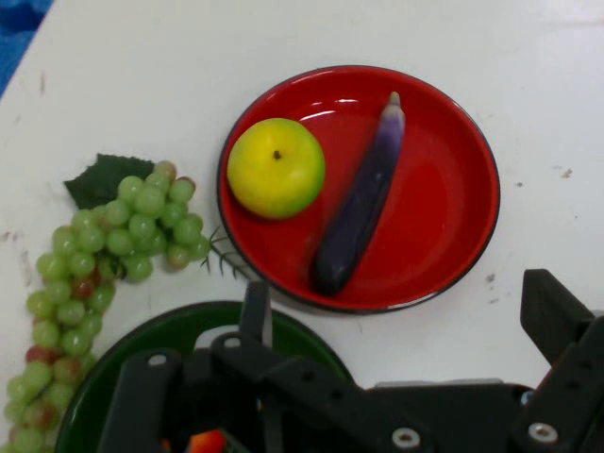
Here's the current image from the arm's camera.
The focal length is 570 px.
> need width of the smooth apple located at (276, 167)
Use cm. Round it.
Around 8 cm, I'd say.
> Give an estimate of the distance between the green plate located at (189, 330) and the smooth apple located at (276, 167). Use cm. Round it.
It's about 15 cm.
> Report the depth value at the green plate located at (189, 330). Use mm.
Estimated at 452 mm.
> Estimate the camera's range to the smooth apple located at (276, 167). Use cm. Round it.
I'd say 46 cm.
